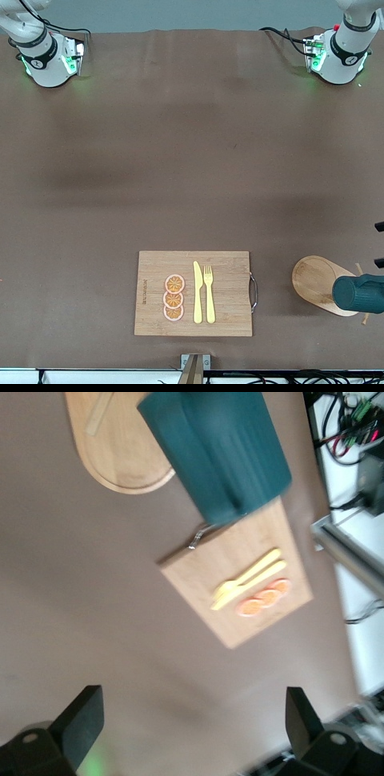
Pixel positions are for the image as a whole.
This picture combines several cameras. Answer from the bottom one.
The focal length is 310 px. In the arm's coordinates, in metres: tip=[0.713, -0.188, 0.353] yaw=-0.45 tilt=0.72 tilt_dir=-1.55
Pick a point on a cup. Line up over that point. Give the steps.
Cup: pixel (215, 452)
Going straight down, the gripper lands at: (106, 475)
Error right in the picture ≈ 0.065 m
Error up in the picture ≈ 0.085 m
Picture right, in the arm's axes = (cos(yaw), sin(yaw)) = (cos(-0.45), sin(-0.45)) = (0.900, -0.435)
Picture up, in the arm's axes = (-sin(yaw), cos(yaw)) = (0.435, 0.900)
Move = error right * picture right + error up * picture up = 0.065 * (0.900, -0.435) + 0.085 * (0.435, 0.900) = (0.095, 0.048) m
New position = tip + move = (0.713, -0.188) + (0.095, 0.048) = (0.808, -0.140) m
Length of the move = sqrt(0.095^2 + 0.048^2) = 0.106 m
Already lined up (within 0.02 m)? 0.106 >= 0.02, so no
